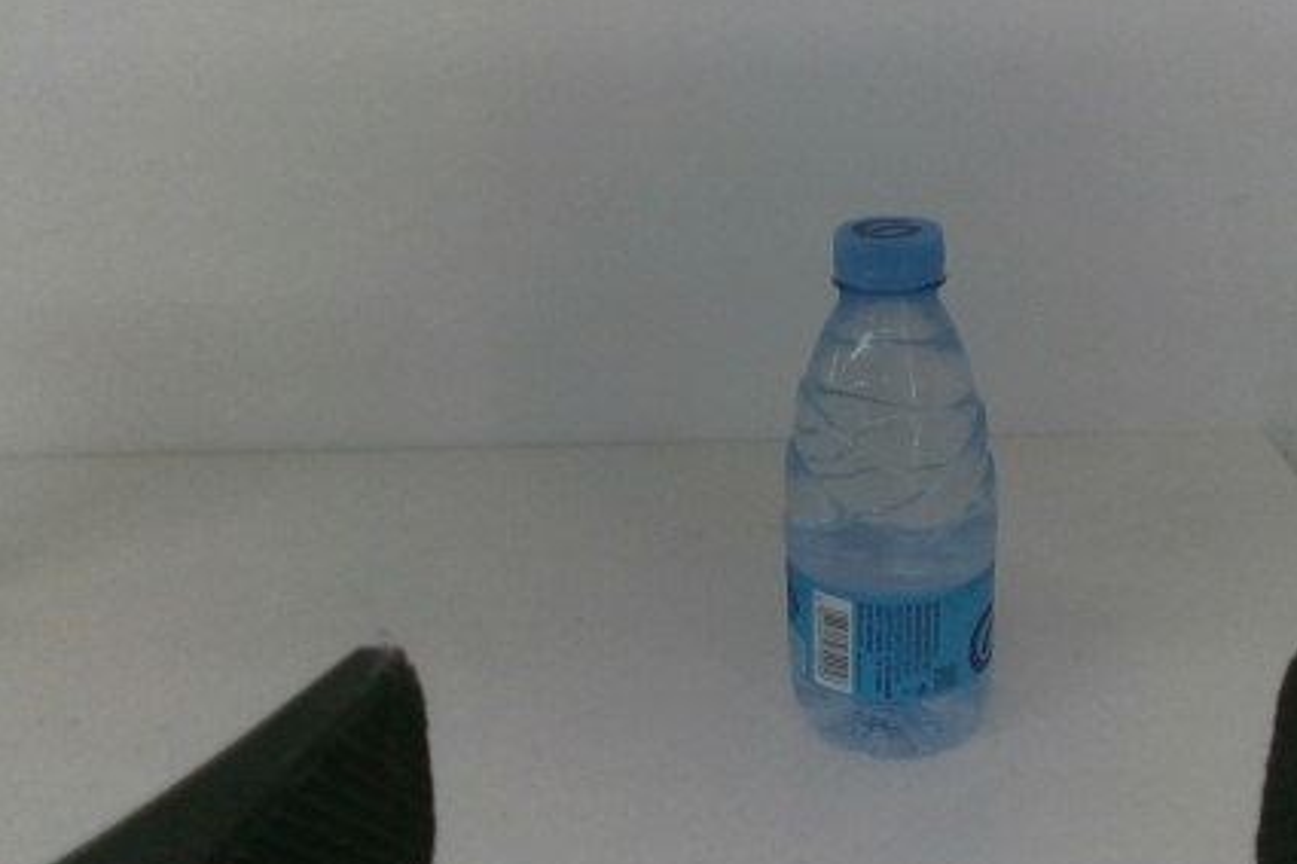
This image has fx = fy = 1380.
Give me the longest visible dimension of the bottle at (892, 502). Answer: 16.2cm
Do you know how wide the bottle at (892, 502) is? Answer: 6.0cm
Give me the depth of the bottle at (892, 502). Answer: 39.4cm
